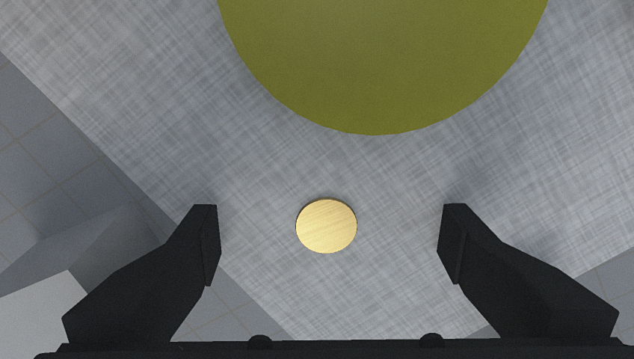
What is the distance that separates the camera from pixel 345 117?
0.391 ft

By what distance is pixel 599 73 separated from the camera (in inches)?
4.71

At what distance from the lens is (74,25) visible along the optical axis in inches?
4.39

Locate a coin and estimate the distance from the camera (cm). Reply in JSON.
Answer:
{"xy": [326, 225], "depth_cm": 13.5}

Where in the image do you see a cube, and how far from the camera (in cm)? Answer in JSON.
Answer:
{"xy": [65, 277], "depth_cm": 9.8}

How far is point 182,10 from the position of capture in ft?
0.363

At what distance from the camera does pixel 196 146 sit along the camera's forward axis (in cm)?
12.6

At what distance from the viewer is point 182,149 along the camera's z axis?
0.414 ft
